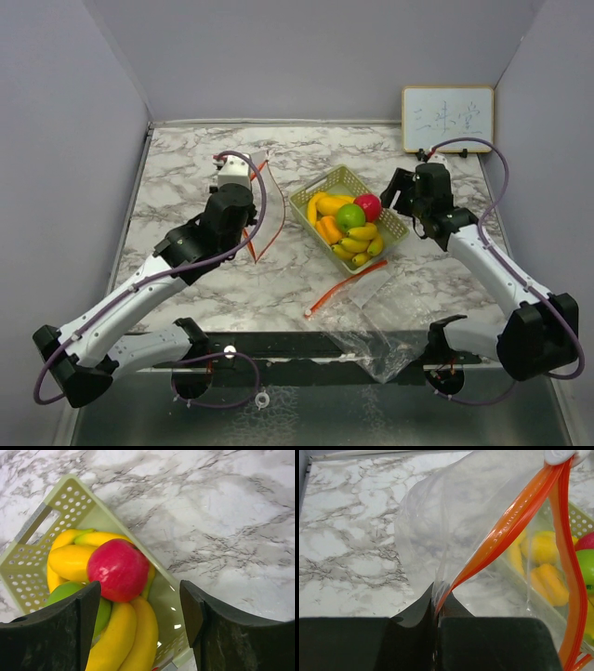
would 8cm of forward travel leave the gripper short of the red ball at (119, 570)
Nope

The red ball at (119, 570): left or right of the hand?
Left

